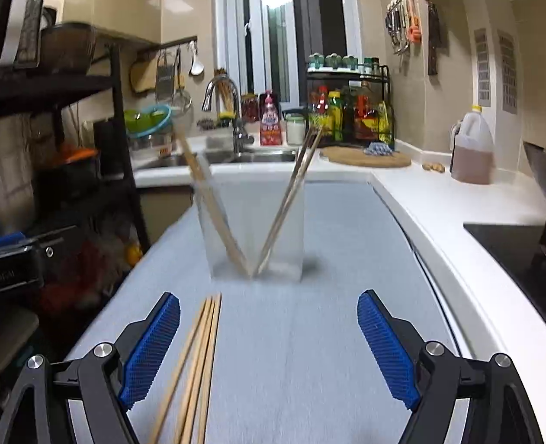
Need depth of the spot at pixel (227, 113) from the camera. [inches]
Roughly 43.5 in
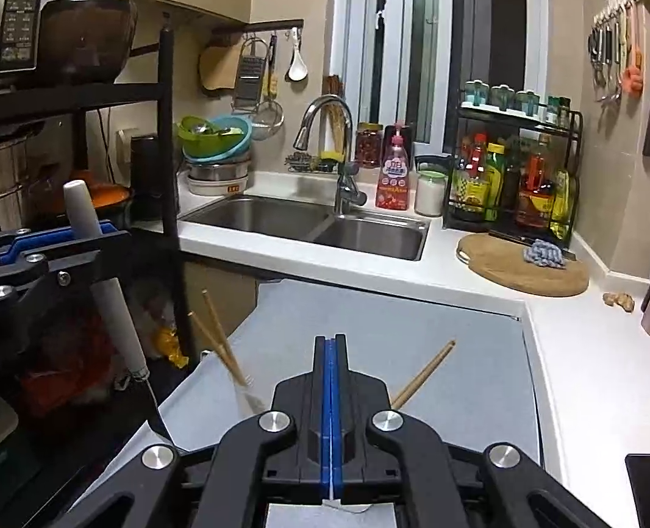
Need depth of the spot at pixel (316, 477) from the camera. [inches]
Roughly 2.6 in
